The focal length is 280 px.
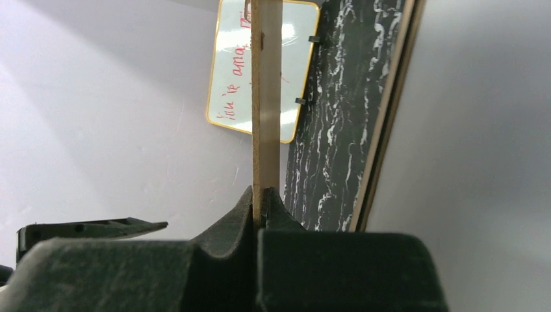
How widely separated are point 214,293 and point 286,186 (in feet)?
2.558

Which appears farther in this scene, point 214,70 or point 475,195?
point 214,70

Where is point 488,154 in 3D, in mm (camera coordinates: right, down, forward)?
(204, -4, 268)

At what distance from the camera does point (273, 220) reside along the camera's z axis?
9.4 cm

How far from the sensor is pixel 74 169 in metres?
0.742

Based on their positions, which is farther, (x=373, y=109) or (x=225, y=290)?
(x=373, y=109)

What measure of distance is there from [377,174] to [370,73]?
0.587ft

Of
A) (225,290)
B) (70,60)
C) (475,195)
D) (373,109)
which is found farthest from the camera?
(70,60)

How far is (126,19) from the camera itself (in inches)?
30.09

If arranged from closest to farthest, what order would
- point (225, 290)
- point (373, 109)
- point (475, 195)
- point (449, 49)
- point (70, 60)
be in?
point (225, 290), point (475, 195), point (449, 49), point (373, 109), point (70, 60)

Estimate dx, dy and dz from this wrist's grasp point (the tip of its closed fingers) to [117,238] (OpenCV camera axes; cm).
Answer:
(-15.2, 6.2, 13.2)

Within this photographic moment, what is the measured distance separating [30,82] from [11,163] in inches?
8.27

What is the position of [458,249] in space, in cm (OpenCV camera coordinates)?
(18.7, 9.3, 28.6)

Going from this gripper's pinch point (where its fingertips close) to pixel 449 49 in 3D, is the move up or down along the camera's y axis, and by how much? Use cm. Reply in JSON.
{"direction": "up", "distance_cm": 14.5}

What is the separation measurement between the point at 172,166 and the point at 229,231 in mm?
778

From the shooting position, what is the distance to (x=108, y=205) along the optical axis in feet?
2.508

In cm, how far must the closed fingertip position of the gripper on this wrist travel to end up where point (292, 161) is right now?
65.2

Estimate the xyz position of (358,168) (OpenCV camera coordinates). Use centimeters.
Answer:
(14.0, 1.5, 47.7)

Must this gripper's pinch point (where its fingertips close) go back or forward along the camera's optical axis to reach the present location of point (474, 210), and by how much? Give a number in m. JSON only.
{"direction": "forward", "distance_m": 0.126}

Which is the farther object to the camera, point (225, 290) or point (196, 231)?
point (196, 231)

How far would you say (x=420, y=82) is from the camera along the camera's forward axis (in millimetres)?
364

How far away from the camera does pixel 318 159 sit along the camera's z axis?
25.04 inches

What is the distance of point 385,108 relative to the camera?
1.298 feet

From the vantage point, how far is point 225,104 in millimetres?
797

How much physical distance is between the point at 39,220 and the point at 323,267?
939mm

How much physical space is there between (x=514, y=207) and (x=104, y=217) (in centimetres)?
86.0

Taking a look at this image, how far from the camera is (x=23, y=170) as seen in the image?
2.334 ft
